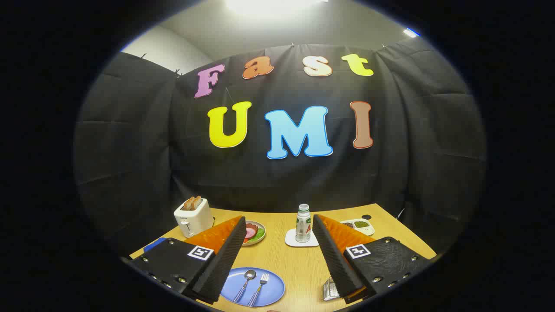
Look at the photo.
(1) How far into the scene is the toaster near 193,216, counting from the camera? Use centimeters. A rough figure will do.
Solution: That's 46 centimeters.
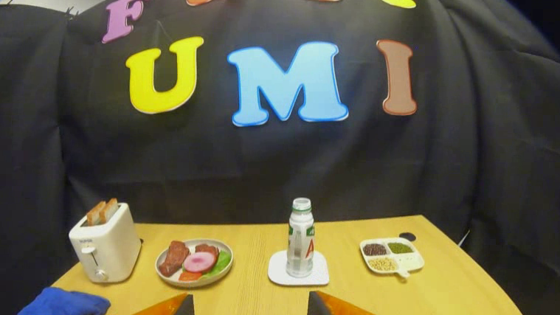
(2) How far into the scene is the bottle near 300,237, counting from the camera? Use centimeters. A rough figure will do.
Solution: That's 47 centimeters.
